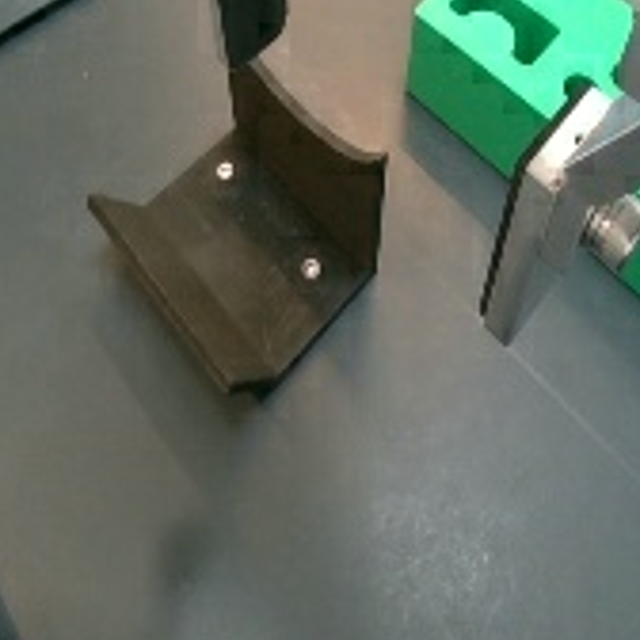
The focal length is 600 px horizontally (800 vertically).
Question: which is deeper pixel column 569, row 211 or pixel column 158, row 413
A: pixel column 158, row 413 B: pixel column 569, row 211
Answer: A

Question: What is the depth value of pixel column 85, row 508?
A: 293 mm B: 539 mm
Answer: A

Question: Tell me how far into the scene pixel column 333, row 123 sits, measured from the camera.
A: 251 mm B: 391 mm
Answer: B

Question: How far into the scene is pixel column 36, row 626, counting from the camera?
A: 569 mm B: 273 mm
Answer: B

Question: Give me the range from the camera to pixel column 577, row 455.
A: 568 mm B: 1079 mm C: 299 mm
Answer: C

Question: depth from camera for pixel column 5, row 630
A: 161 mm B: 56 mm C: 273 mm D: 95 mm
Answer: C

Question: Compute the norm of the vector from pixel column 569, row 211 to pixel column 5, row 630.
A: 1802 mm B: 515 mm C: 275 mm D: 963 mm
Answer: C

